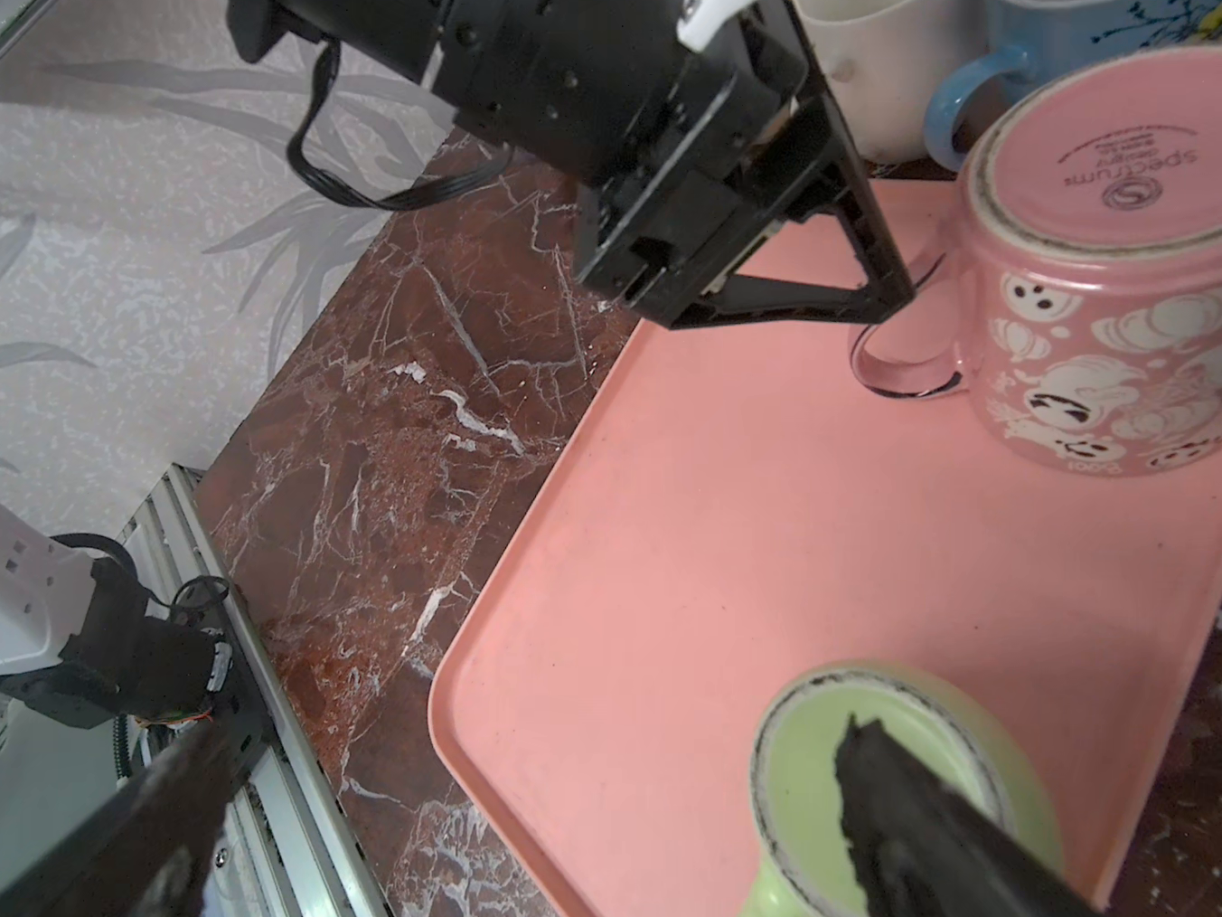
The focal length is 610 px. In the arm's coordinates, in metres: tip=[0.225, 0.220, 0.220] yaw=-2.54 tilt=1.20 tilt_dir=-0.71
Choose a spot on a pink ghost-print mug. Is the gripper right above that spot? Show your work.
Pink ghost-print mug: at (1160, 189)
Where the gripper would land: (821, 838)
Offset right in the picture ≈ 0.153 m
Offset up in the picture ≈ 0.127 m
Picture right, in the arm's axes = (cos(yaw), sin(yaw)) = (cos(-2.54), sin(-2.54)) = (-0.824, -0.566)
Picture up, in the arm's axes = (-sin(yaw), cos(yaw)) = (0.566, -0.824)
Move = offset right × picture right + offset up × picture up = 0.153 × (-0.824, -0.566) + 0.127 × (0.566, -0.824) = (-0.054, -0.191) m
Target = tip + move = (0.225, 0.220) + (-0.054, -0.191) = (0.171, 0.029) m
Length of the move = √((-0.054)² + (-0.191)²) = 0.198 m
Lined up (within 0.02 m)? 0.198 ≥ 0.02, so no
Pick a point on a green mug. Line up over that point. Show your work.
Green mug: at (805, 898)
Where the gripper would land: (821, 838)
Offset right in the picture ≈ 0.013 m, after correcting for the viewing angle (in raw pixels, the point is left of the landing spot)
Offset up in the picture ≈ -0.018 m
Picture right, in the arm's axes = (cos(yaw), sin(yaw)) = (cos(-2.54), sin(-2.54)) = (-0.824, -0.566)
Picture up, in the arm's axes = (-sin(yaw), cos(yaw)) = (0.566, -0.824)
Move = offset right × picture right + offset up × picture up = 0.013 × (-0.824, -0.566) + (-0.018) × (0.566, -0.824) = (-0.021, 0.007) m
Target = tip + move = (0.225, 0.220) + (-0.021, 0.007) = (0.204, 0.227) m
Length of the move = √((-0.021)² + 0.007²) = 0.022 m
Already lined up (within 0.02 m)? 0.022 ≥ 0.02, so no
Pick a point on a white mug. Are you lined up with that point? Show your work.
White mug: at (920, 39)
Where the gripper would land: (821, 838)
Offset right in the picture ≈ 0.146 m
Offset up in the picture ≈ 0.281 m
Picture right, in the arm's axes = (cos(yaw), sin(yaw)) = (cos(-2.54), sin(-2.54)) = (-0.824, -0.566)
Picture up, in the arm's axes = (-sin(yaw), cos(yaw)) = (0.566, -0.824)
Move = offset right × picture right + offset up × picture up = 0.146 × (-0.824, -0.566) + 0.281 × (0.566, -0.824) = (0.039, -0.314) m
Target = tip + move = (0.225, 0.220) + (0.039, -0.314) = (0.264, -0.094) m
Length of the move = √(0.039² + (-0.314)²) = 0.316 m
Lined up (within 0.02 m)? 0.316 ≥ 0.02, so no
